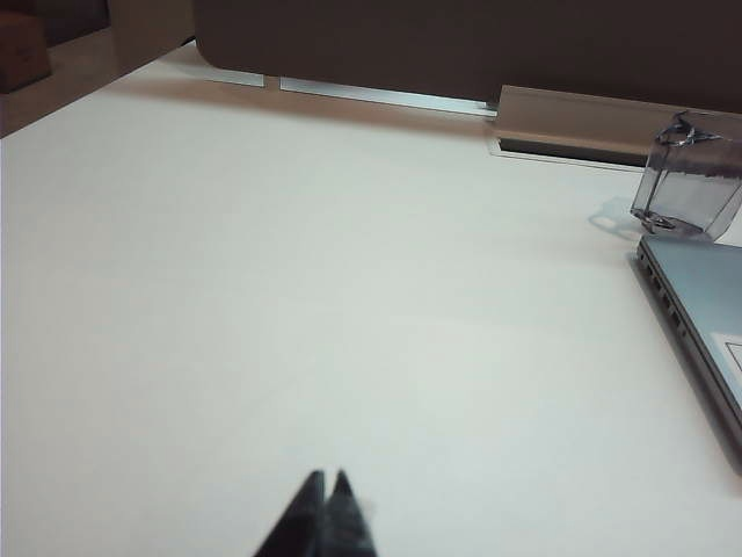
Along the gripper's forward direction, how far do the fingertips have left to the laptop located at (693, 277)?
=> ~0.283 metres.
teleop check: sideways distance from claw to the laptop located at (693, 277)?
=> 0.240 metres right.
